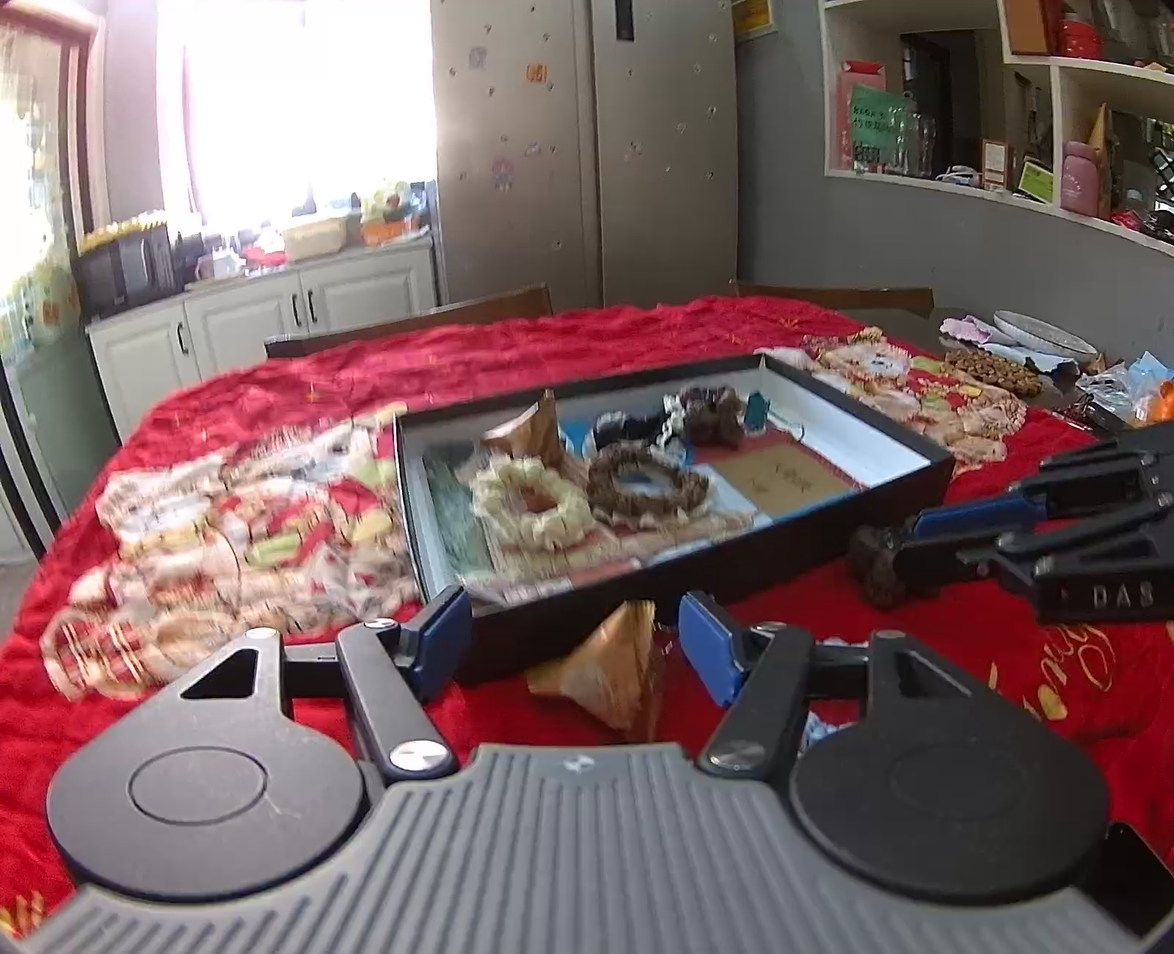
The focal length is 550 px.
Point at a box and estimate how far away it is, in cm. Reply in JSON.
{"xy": [527, 630], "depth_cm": 21.5}
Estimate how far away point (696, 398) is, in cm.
39.7
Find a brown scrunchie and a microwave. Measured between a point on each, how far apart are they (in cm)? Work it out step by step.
Brown scrunchie: at (621, 459), depth ≈ 34.0 cm
Microwave: at (140, 282), depth ≈ 137.0 cm
Offset in the image plane ≈ 170.1 cm
Depth offset = 137.0 − 34.0 = 103.0 cm
Straight-line distance = √(offset in the image plane² + depth offset²) = √(170.1² + 103.0²) = 198.9 cm
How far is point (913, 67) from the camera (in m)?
1.951
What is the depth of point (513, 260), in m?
1.442
